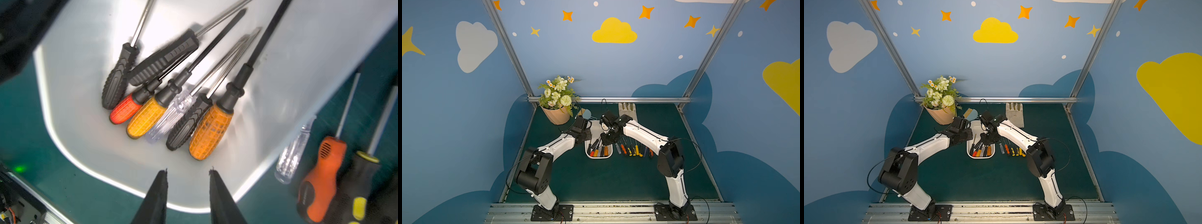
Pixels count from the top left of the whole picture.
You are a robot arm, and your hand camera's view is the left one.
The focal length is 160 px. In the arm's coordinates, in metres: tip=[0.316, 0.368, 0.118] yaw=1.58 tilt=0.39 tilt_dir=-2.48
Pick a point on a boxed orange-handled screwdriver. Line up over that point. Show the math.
Boxed orange-handled screwdriver: at (211, 131)
Spot straight below the gripper: (206, 139)
Error right in the image ≈ 0.005 m
Error up in the image ≈ 0.008 m
Image right, in the arm's axes = (cos(yaw), sin(yaw)) = (cos(1.58), sin(1.58)) = (-0.009, 1.000)
Image up, in the arm's axes = (-sin(yaw), cos(yaw)) = (-1.000, -0.009)
Move = error right * image right + error up * image up = 0.005 * (-0.009, 1.000) + 0.008 * (-1.000, -0.009) = (-0.008, 0.005) m
New position = tip + move = (0.316, 0.368) + (-0.008, 0.005) = (0.308, 0.373) m
Length of the move = sqrt((-0.008)^2 + 0.005^2) = 0.009 m
Lined up already (within 0.02 m)? 0.009 < 0.02, so yes
